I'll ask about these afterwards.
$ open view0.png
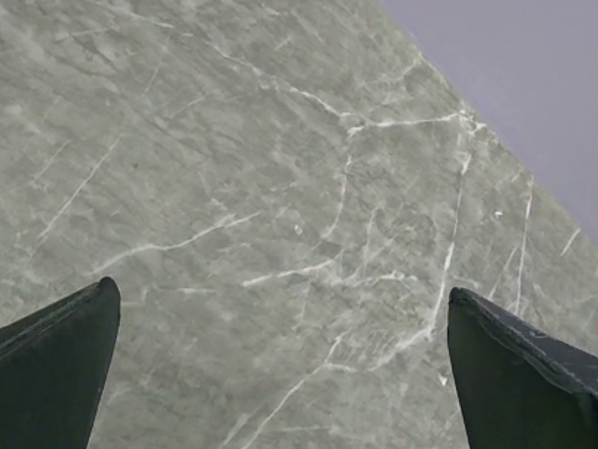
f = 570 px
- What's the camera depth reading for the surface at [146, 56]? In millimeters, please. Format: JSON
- {"result_mm": 402}
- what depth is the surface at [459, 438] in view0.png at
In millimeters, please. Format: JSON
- {"result_mm": 462}
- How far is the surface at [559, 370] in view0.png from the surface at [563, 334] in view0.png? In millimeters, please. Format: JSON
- {"result_mm": 558}
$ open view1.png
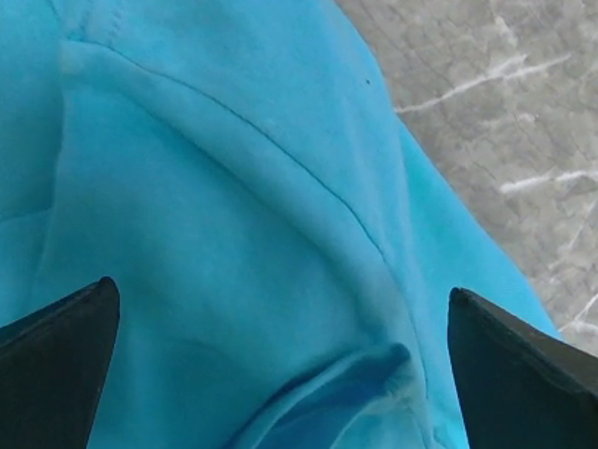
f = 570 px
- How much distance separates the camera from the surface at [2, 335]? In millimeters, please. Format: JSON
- {"result_mm": 105}
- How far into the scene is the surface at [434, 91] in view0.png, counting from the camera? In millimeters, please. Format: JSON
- {"result_mm": 585}
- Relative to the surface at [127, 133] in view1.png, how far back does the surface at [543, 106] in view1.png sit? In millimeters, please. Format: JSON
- {"result_mm": 70}
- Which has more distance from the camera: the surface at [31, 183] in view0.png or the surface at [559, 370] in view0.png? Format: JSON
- {"result": "surface at [31, 183] in view0.png"}
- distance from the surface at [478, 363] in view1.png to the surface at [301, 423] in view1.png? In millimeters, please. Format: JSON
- {"result_mm": 78}
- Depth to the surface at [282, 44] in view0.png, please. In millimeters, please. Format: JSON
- {"result_mm": 481}
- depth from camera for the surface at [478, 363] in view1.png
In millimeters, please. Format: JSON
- {"result_mm": 122}
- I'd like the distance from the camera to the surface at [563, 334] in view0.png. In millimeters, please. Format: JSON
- {"result_mm": 587}
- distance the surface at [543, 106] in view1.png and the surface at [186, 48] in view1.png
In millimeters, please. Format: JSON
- {"result_mm": 145}
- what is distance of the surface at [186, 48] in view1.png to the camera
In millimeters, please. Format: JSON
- {"result_mm": 142}
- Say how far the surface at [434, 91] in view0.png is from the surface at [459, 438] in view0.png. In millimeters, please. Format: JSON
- {"result_mm": 333}
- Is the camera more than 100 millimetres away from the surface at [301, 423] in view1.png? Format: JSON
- {"result": true}
